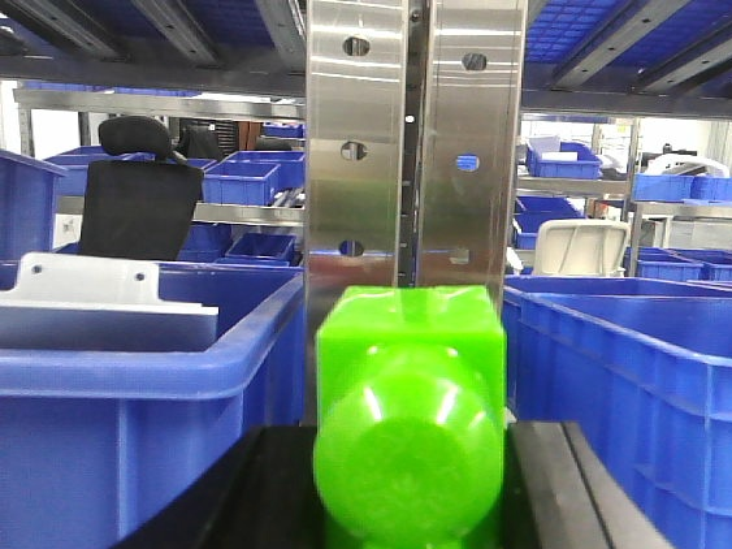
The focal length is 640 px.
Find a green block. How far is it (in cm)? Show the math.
Position in the image: (411, 358)
Edge pixels: (315, 455), (502, 455)
Span in pixels = 502 - 315 = 187 px
Real span ≈ 2.7 cm
Distance = focal length · real span / span in pixels = 640 · 2.7 / 187 = 9.2 cm
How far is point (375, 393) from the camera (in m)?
0.09
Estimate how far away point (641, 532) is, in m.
0.08
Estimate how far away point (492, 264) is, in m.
0.35
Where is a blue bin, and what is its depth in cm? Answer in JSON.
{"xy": [108, 432], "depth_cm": 23.4}
